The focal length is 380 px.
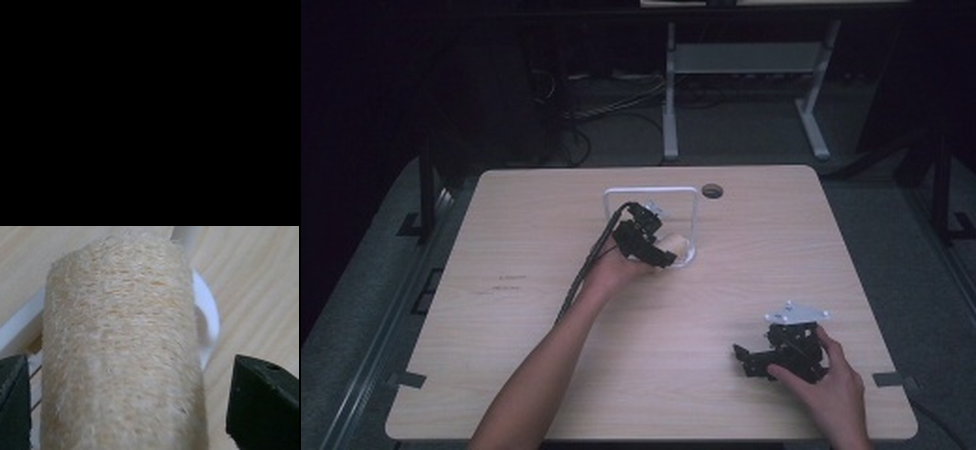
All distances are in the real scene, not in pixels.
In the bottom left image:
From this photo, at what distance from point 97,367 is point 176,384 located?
0.062 feet

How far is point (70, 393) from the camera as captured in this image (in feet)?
0.295

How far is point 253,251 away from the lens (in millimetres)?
180

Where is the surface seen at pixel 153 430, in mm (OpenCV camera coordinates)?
(1, 21, 86)

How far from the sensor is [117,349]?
0.092 metres

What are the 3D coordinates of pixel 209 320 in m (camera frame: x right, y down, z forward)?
(0.021, -0.006, 0.142)

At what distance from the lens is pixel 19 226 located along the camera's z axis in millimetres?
165

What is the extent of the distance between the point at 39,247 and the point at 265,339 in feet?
0.339

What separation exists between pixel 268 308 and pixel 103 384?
0.340 ft

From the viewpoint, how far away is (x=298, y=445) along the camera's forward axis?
7.4 centimetres

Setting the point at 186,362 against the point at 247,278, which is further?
the point at 247,278

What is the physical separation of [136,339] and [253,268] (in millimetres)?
101

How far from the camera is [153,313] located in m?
0.097

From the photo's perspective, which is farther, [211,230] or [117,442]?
[211,230]

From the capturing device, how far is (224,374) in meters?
0.153

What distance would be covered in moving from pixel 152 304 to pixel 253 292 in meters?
0.085

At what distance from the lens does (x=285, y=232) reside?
18.8 centimetres

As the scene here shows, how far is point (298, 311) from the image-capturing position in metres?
0.171

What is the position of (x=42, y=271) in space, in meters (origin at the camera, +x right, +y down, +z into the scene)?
(-0.046, -0.028, 0.158)
